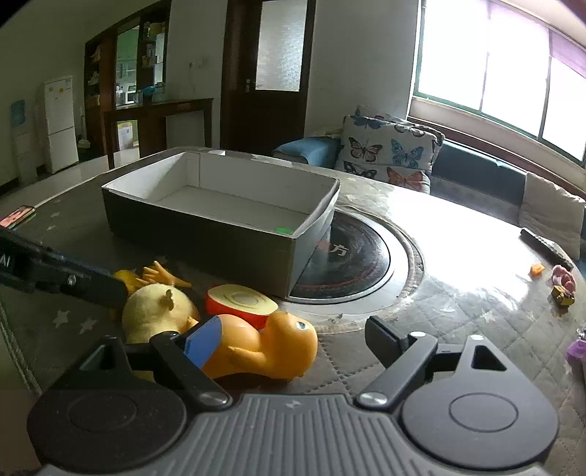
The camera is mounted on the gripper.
please estimate depth for the spot at 352,264
Answer in m. Answer in a sentence. Answer: The range from the camera to the spot at 352,264 is 0.311 m.
What depth would a depth sensor at the camera report for the spot at 264,348, in m? Answer in a sentence. Answer: The camera is separated from the spot at 264,348 by 0.159 m.
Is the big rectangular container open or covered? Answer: It is open at the top, with no lid on it.
distance from camera to the quilted star-print table at 66,220, in m? Answer in a sentence. Answer: The depth of the quilted star-print table at 66,220 is 0.382 m.
Find the depth of the grey box at 205,234. Answer in m. Answer in a sentence. Answer: The photo places the grey box at 205,234 at a depth of 0.240 m.
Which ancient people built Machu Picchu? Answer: The Inca
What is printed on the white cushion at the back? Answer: It has a print of butterflies on it.
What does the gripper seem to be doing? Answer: Reaching for the colourful objects
